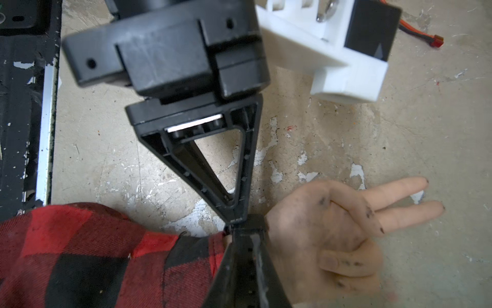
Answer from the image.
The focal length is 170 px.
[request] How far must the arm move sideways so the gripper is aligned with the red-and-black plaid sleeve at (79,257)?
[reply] It comes to 0.098 metres to the left.
